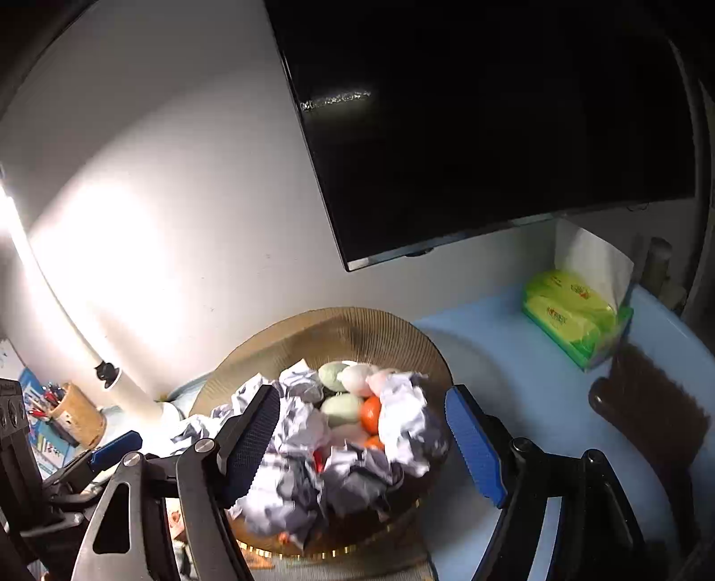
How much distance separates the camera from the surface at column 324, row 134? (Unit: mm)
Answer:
150 mm
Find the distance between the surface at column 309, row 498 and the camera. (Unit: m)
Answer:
0.135 m
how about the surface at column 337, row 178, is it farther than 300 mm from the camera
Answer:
no
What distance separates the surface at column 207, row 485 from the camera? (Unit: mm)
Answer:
53 mm
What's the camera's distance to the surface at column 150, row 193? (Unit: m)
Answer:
0.219 m
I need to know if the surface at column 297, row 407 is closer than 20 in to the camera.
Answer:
yes
